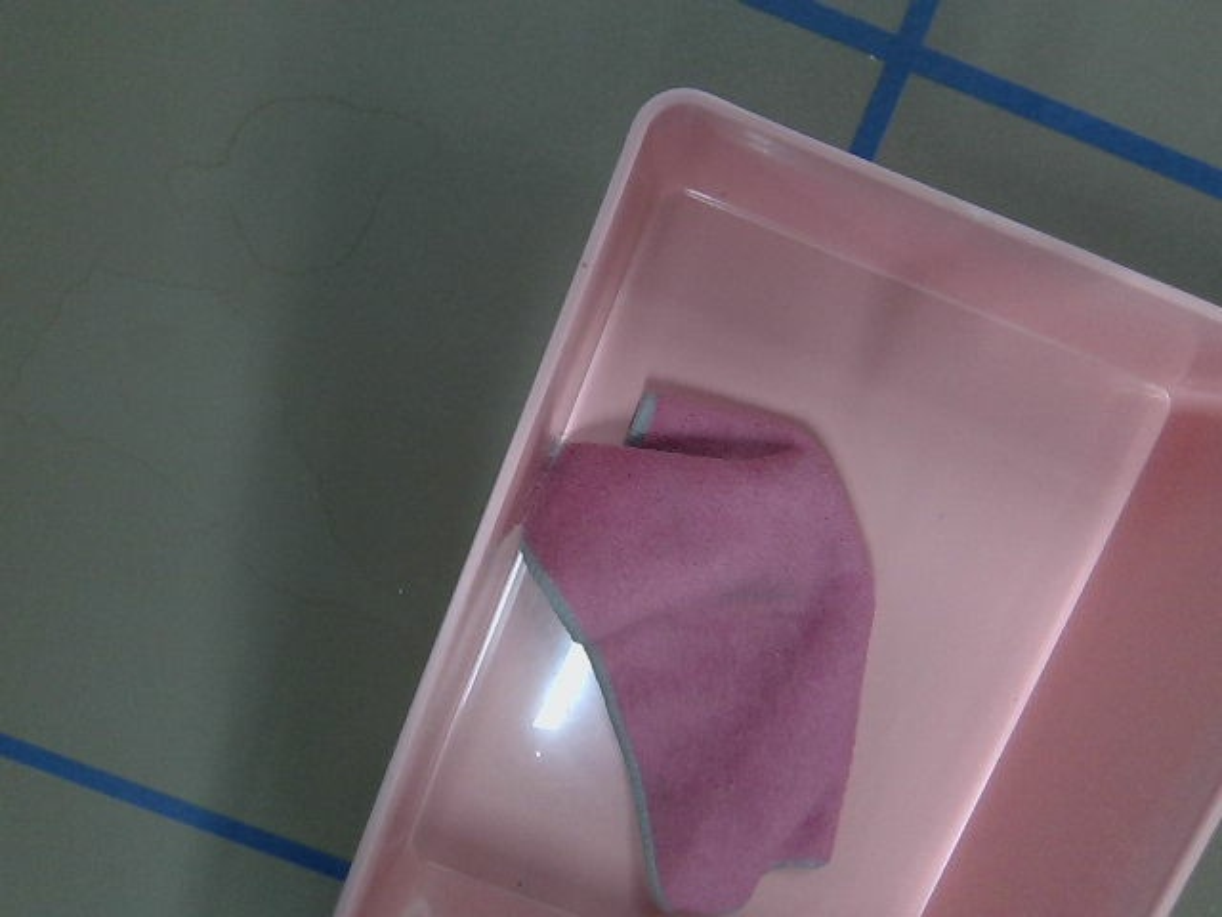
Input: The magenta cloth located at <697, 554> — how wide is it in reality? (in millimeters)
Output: about 117 millimeters
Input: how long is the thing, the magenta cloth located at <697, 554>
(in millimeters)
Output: about 207 millimeters
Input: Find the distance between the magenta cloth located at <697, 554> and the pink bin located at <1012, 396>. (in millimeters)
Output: about 141 millimeters
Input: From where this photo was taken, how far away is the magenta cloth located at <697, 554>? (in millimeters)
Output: about 334 millimeters
